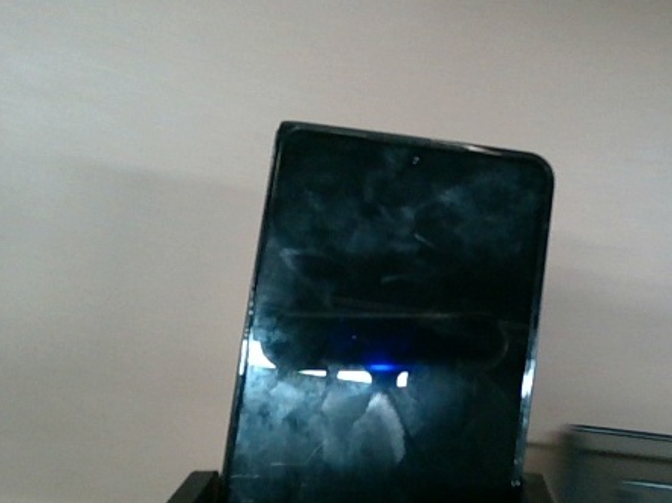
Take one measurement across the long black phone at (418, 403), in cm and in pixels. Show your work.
True size ≈ 7.0 cm
Edge pixels: (238, 380), (527, 417)
Size in the image = √((527 − 238)² + (417 − 380)²) = 291 px
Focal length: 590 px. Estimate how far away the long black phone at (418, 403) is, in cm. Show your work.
Distance = focal length × true size ÷ size in the image = 590 × 7.0 ÷ 291 = 14.2 cm
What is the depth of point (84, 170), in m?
0.279
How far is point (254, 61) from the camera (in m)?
0.285
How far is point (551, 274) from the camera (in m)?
0.325
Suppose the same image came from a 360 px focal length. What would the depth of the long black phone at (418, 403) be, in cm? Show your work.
Distance = focal length × true size ÷ size in the image = 360 × 7.0 ÷ 291 = 8.7 cm
